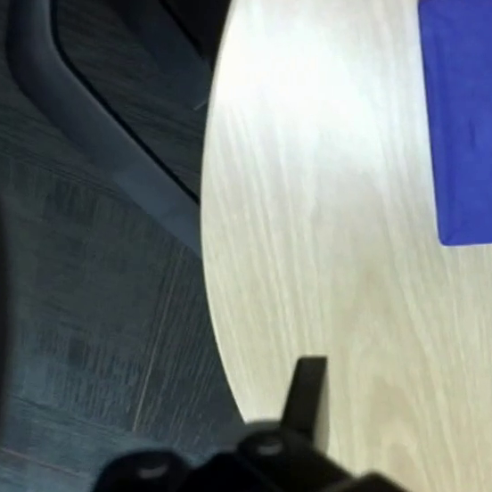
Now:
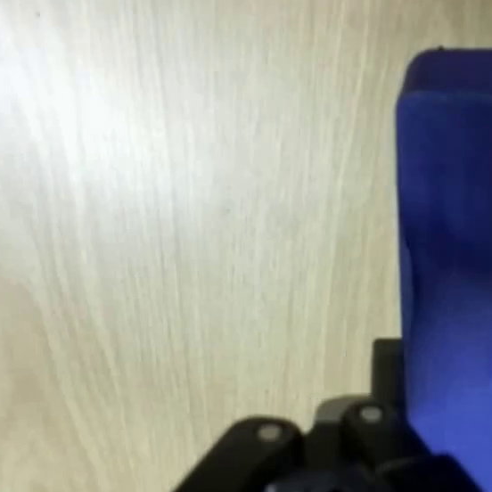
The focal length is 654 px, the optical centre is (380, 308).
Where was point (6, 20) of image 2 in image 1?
out of view
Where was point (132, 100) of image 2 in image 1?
out of view
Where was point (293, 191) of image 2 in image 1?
out of view
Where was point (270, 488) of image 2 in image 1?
on the gripper
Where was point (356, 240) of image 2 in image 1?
out of view
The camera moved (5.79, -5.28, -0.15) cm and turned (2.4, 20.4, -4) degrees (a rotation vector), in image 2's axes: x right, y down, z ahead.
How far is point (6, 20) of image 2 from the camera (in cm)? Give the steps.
Same point in image 1: out of view, so can't triangulate
Depth ≈ 28.2 cm
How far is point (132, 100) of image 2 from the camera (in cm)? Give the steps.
Same point in image 1: out of view, so can't triangulate
Depth ≈ 30.7 cm
